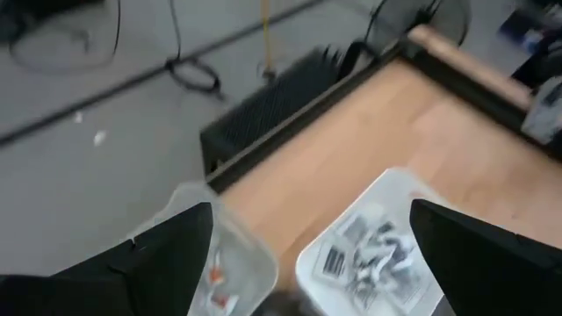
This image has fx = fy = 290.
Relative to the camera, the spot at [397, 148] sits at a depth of 48 cm.
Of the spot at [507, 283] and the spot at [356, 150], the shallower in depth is the spot at [507, 283].
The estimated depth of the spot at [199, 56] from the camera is 170 cm.
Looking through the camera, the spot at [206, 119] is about 147 cm away.
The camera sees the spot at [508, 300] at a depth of 6 cm.
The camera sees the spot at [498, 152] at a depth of 53 cm.
